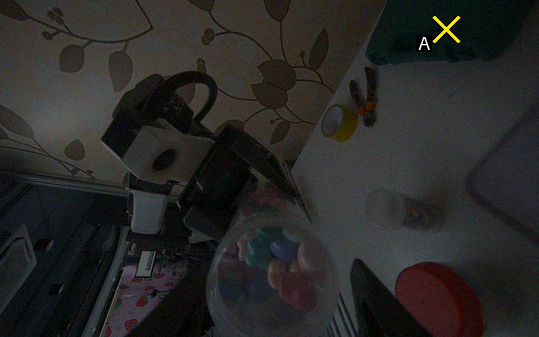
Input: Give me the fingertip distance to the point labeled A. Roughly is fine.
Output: 433 mm
